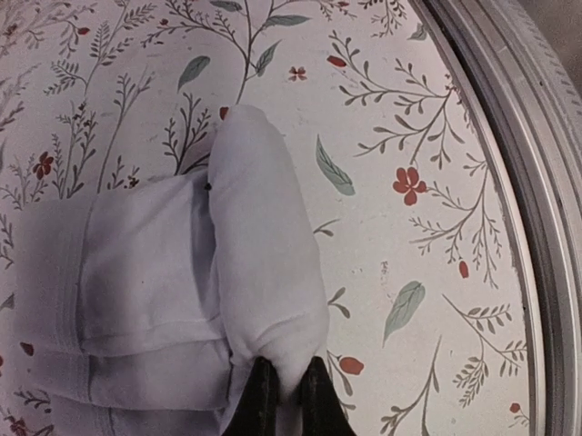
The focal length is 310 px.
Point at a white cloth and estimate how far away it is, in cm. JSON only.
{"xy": [274, 303], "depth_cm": 9.6}
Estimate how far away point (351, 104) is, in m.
0.149
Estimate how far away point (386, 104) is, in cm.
15.2
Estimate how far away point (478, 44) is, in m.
0.182
